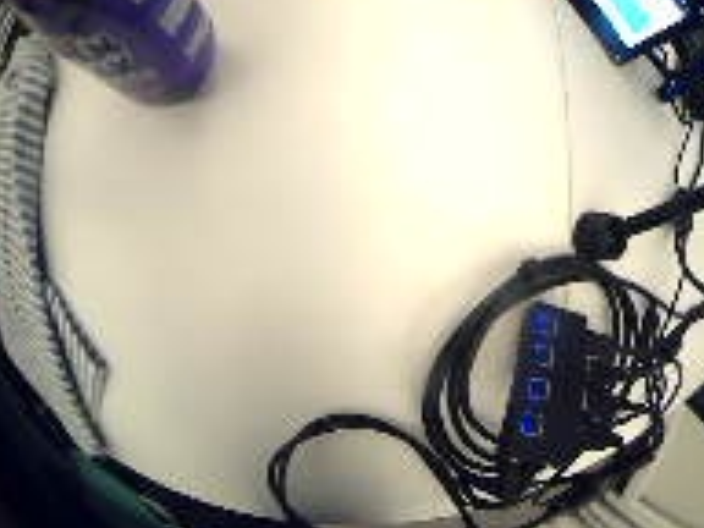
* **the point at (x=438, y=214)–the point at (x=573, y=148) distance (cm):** 10.9
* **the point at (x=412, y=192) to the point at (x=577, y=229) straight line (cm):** 11.3
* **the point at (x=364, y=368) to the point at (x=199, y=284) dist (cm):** 10.4
